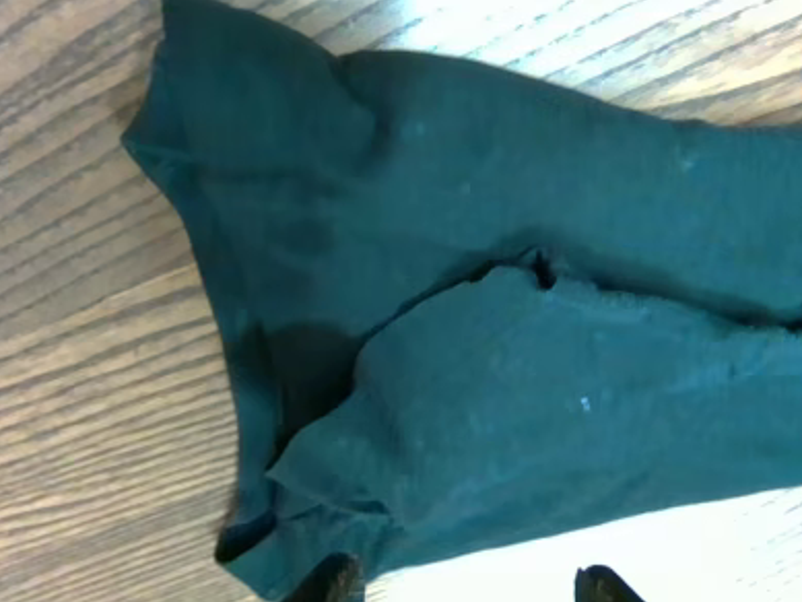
Measured left/right from the fingertips, the dark fabric at (590, 312) sits 3.7cm right.
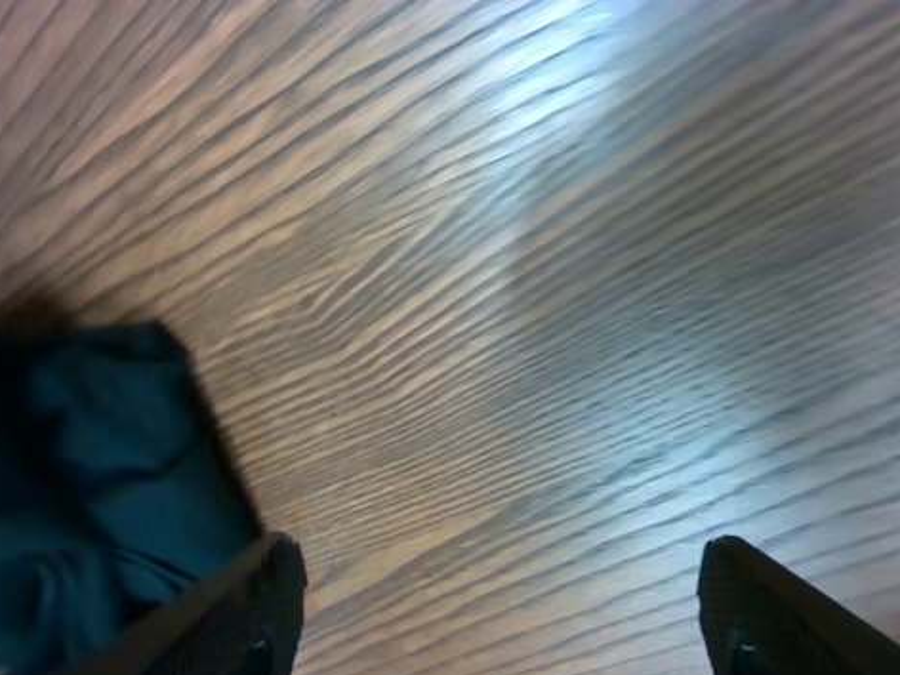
Measured left/right from the fingertips, the dark fabric at (71, 504) sits 15.0cm left.
